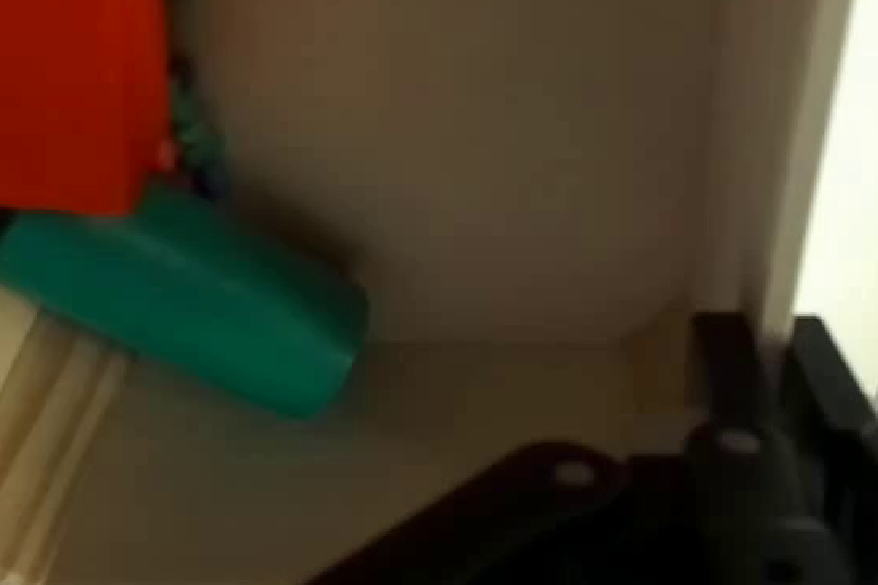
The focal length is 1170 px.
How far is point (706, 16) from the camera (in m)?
0.203
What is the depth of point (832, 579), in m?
0.096
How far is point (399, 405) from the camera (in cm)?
22.9
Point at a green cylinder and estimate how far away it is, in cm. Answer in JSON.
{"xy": [166, 278], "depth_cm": 20.1}
